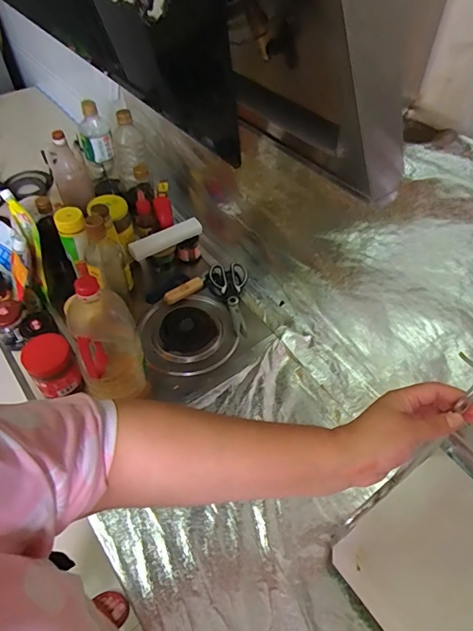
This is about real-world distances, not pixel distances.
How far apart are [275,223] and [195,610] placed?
2.133ft

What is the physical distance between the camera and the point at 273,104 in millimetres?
443

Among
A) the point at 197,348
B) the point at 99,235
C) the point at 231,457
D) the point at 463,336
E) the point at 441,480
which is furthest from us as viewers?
the point at 197,348

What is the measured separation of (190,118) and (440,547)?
1.131 meters

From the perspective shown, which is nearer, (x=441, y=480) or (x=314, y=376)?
(x=441, y=480)

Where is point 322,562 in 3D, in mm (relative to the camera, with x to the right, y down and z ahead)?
(129, 370, 646)

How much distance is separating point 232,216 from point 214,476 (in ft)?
2.274

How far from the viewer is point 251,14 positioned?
41.7 cm

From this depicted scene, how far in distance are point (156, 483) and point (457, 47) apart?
509 millimetres

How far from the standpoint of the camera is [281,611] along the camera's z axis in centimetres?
60.6

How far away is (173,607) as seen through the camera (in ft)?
2.000

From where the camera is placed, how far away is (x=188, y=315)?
0.927 metres

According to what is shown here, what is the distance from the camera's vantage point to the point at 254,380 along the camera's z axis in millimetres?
837

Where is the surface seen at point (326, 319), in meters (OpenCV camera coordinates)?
(0.181, 0.007, 0.863)

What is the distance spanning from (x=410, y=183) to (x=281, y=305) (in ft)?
1.511

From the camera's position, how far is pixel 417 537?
623 mm

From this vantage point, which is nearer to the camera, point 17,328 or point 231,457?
point 231,457

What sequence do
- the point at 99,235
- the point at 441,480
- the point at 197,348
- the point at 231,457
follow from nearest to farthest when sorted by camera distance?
the point at 231,457 → the point at 441,480 → the point at 99,235 → the point at 197,348

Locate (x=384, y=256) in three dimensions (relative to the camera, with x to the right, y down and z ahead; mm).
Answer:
(225, -89, 652)

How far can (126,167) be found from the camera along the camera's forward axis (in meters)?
1.094

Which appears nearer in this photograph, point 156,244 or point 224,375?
point 224,375

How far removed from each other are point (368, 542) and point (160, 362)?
48.3 centimetres

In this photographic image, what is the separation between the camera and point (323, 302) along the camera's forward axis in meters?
0.831
